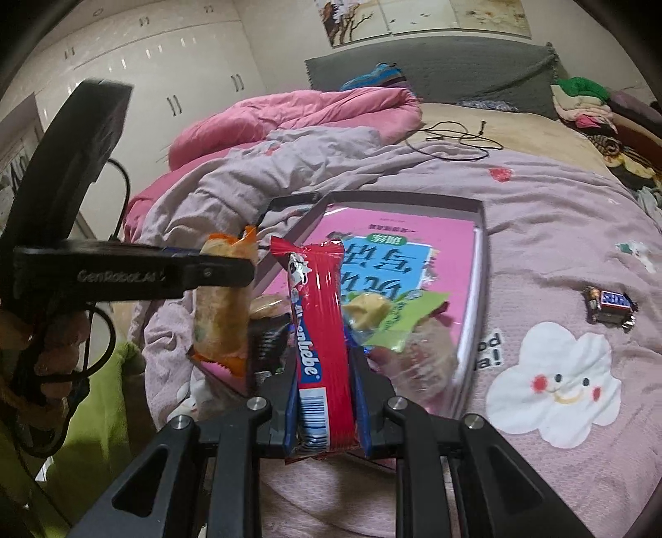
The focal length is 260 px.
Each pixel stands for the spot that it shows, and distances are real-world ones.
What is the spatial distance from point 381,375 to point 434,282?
0.535 feet

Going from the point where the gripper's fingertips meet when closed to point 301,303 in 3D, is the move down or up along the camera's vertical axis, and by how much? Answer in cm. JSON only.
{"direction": "up", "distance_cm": 3.1}

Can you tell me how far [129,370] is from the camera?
0.670ft

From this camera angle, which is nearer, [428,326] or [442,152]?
[428,326]

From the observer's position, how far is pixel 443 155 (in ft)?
1.550

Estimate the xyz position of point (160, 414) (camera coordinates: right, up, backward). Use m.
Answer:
(-0.169, -0.127, -0.193)

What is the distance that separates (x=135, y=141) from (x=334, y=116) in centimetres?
184.0

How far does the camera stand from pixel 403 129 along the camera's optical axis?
27.32 inches

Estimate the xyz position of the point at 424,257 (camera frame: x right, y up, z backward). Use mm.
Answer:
(103, 34, -259)

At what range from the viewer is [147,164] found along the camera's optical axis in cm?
154.1

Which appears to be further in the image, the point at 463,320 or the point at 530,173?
the point at 530,173

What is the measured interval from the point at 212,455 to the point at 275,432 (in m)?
0.023

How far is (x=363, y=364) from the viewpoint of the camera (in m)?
0.099

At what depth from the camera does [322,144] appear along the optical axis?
51.8 cm

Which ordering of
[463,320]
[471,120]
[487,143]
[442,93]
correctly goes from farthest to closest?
1. [442,93]
2. [471,120]
3. [487,143]
4. [463,320]

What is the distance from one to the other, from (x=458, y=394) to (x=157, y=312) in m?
0.397

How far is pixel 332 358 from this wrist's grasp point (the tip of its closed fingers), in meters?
0.038

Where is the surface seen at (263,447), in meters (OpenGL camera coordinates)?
(-0.019, -0.047, -0.064)

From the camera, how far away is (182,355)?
24.4 centimetres

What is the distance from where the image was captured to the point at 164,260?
0.086m

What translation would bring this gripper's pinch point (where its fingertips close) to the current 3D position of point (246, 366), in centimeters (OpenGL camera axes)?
(-6.0, -1.9, -4.1)

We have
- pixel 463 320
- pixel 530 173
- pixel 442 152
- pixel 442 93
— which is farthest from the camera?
pixel 442 93

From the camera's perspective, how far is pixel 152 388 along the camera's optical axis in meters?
0.213

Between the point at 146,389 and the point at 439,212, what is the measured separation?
41.0 centimetres

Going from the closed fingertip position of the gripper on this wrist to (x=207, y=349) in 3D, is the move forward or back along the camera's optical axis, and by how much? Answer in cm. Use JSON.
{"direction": "forward", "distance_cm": 2.9}

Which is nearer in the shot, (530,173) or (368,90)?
(530,173)

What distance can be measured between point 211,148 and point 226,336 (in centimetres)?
77.9
